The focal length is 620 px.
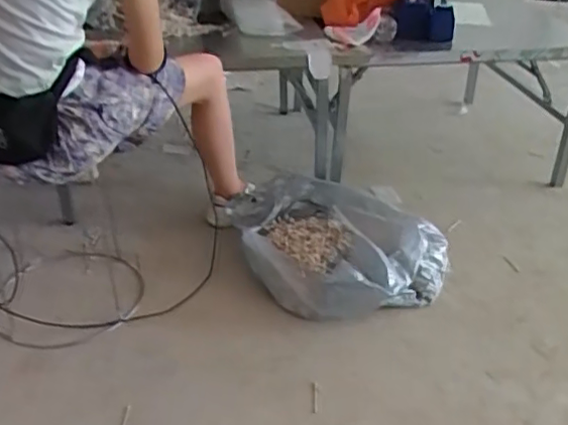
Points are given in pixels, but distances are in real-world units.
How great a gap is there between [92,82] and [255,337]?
63.9cm

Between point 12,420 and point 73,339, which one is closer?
point 12,420

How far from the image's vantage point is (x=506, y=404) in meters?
1.27

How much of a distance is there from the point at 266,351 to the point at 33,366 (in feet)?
1.60

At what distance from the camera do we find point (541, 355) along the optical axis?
1.31 meters

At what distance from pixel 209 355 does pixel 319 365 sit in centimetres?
23.6

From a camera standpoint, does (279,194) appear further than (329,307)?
Yes

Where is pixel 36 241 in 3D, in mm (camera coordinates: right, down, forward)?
(-687, 80, 1708)

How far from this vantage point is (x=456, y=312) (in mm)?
1450

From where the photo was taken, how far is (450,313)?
144.1cm

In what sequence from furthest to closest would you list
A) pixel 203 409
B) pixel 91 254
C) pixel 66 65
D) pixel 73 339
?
pixel 91 254
pixel 73 339
pixel 203 409
pixel 66 65

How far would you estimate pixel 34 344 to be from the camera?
4.344ft

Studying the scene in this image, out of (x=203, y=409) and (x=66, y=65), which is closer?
(x=66, y=65)

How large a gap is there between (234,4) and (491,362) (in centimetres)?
112.3

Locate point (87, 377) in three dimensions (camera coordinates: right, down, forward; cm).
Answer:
(-40.4, 33.9, 126.3)

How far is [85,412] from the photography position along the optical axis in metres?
1.20

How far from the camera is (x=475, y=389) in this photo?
50.37 inches

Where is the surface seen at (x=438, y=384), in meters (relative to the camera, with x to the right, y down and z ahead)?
(0.325, 0.362, 1.295)

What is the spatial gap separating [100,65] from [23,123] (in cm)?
19.3

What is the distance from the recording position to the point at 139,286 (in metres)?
1.45

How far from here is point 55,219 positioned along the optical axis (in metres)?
1.75

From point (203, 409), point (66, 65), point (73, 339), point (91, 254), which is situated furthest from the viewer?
point (91, 254)

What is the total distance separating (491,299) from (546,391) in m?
0.26
